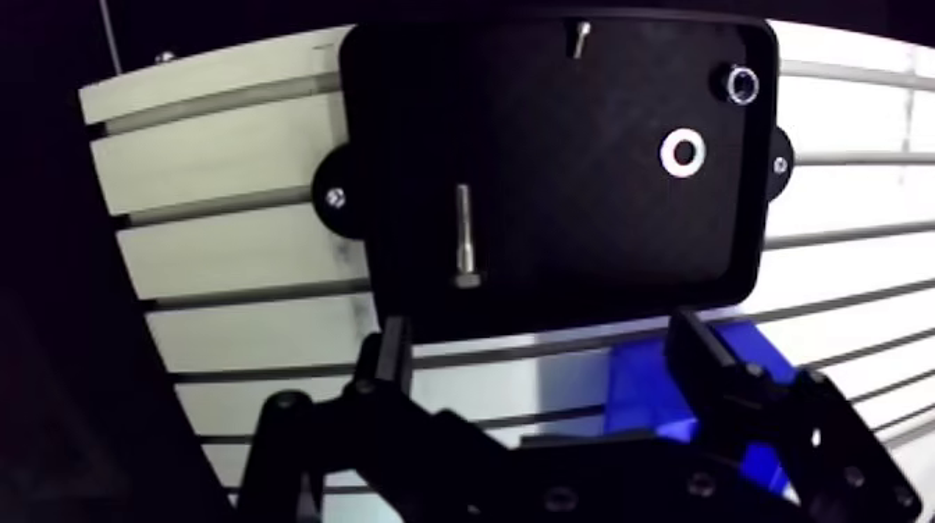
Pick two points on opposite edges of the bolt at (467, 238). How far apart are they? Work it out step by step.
Physical size: about 4.6 cm
Opposite edges: (467, 185), (467, 288)
Apparent size = 288 - 185 = 103 px
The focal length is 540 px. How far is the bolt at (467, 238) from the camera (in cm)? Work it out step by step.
Distance = focal length * physical size / apparent size = 540 * 4.6 / 103 = 24.1 cm
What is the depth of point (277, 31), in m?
0.21
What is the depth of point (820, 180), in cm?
24.7
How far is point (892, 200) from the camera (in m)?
0.25
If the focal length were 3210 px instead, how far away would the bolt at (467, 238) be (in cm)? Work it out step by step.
Distance = focal length * physical size / apparent size = 3210 * 4.6 / 103 = 143.4 cm
